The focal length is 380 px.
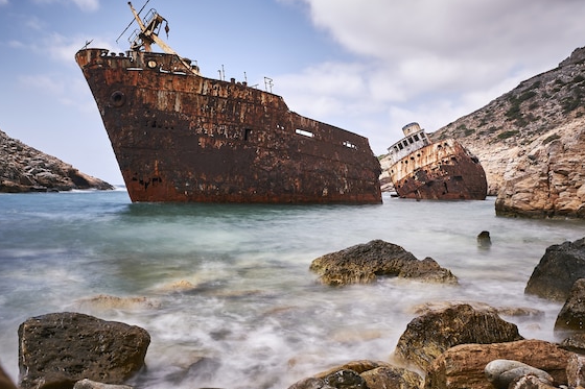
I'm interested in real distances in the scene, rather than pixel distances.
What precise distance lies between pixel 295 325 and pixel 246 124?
1060cm

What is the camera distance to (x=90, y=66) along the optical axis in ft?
38.8

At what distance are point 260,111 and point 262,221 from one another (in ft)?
15.4

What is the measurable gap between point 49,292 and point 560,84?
5498 cm

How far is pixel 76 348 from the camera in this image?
262 cm

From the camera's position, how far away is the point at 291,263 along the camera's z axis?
21.0ft

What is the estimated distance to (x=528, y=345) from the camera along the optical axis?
7.74 feet

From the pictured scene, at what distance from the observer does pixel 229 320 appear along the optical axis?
3.70 meters

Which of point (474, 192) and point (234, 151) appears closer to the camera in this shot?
point (234, 151)

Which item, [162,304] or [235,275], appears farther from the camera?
[235,275]

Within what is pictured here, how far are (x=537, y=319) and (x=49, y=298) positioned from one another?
5.20 meters

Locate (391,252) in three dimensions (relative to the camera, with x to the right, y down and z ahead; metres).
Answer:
(1.44, 0.85, 5.52)

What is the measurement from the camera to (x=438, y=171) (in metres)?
23.1

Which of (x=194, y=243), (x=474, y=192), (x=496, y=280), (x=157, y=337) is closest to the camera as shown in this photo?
(x=157, y=337)

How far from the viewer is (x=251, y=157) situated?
13.5 m

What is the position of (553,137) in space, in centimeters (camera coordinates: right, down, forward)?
(1364, -301, 1978)

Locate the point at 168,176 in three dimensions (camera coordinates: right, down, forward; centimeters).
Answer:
(-411, -59, 1248)

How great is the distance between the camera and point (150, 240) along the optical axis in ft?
26.8

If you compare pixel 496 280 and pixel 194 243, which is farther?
pixel 194 243

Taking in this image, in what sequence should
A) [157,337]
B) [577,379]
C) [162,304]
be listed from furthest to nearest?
[162,304]
[157,337]
[577,379]

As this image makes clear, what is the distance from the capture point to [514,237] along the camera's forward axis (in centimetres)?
899

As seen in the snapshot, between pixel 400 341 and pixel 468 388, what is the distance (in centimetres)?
82

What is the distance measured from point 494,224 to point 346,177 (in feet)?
24.5
